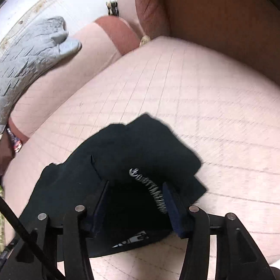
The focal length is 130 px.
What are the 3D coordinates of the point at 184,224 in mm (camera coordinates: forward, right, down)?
(63, 27, 49)

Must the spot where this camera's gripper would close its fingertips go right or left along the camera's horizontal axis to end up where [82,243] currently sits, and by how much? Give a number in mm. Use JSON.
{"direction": "left", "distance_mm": 27}

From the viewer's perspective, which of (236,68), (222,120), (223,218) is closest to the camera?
(223,218)

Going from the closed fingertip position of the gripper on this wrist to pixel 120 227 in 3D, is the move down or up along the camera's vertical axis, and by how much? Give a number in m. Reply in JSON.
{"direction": "down", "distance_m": 0.062}

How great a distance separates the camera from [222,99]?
197 mm

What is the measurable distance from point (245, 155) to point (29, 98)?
0.791m

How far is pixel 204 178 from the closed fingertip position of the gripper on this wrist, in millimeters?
90

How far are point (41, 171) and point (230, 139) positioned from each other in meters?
0.469

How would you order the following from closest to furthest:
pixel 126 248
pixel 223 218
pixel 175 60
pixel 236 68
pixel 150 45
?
pixel 223 218 < pixel 126 248 < pixel 236 68 < pixel 175 60 < pixel 150 45

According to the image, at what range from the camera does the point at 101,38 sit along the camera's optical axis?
437 mm

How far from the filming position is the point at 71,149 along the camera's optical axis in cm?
28.6

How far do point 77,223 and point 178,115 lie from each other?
0.682ft

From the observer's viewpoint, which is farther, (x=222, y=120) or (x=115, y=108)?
(x=115, y=108)

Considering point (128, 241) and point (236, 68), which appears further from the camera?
point (236, 68)

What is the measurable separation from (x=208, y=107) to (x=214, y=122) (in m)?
0.034

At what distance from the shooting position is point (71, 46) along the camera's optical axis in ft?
1.332

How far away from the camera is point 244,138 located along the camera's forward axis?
15.1 centimetres

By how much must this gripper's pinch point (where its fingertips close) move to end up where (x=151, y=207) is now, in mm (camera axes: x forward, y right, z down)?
(12, 15, 33)

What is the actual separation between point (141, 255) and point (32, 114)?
2.387 feet

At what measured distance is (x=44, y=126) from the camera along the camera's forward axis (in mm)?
482

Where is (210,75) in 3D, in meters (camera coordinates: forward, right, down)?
(0.236, 0.152, -0.141)

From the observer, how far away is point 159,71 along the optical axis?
0.306 metres

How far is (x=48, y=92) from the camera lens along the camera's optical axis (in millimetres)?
484

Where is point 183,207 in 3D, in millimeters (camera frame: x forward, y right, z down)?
(76, 29, 44)

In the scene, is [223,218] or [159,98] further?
[159,98]

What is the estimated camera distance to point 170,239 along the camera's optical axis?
12.8 centimetres

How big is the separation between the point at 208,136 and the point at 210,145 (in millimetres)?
15
